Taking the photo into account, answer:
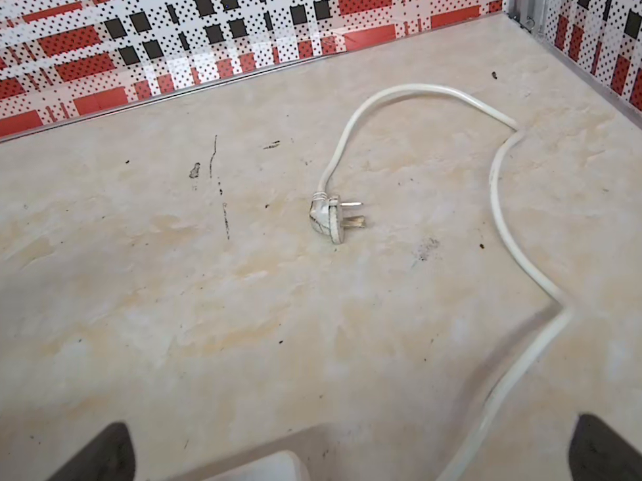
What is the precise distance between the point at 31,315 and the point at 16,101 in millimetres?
358

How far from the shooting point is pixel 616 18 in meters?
0.425

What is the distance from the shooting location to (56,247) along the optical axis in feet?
1.280

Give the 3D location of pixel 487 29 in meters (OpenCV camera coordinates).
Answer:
(0.200, -0.236, 0.499)

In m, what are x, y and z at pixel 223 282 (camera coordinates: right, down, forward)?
(-0.070, 0.027, 0.328)

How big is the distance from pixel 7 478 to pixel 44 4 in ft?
1.515

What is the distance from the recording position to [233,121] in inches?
18.43

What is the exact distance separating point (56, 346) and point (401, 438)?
0.241 metres

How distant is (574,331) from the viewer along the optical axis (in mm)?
253

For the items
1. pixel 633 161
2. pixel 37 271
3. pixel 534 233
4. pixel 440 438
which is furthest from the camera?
pixel 37 271

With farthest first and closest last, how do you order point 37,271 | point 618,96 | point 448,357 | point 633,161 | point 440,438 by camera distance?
point 618,96, point 37,271, point 633,161, point 448,357, point 440,438

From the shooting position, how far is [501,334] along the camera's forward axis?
260mm

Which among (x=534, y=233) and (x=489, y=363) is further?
(x=534, y=233)

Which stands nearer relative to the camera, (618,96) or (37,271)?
(37,271)

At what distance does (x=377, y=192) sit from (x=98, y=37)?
41.2 centimetres

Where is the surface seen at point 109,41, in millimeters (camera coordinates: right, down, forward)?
(-259, -231, 540)

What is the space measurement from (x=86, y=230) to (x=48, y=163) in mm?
142

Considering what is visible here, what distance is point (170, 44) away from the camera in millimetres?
554

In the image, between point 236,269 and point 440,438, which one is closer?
point 440,438

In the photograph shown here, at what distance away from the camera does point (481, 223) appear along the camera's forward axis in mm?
316

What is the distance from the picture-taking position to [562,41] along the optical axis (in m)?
0.522

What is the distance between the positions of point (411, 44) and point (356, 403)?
40.5cm

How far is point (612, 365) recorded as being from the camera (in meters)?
0.237
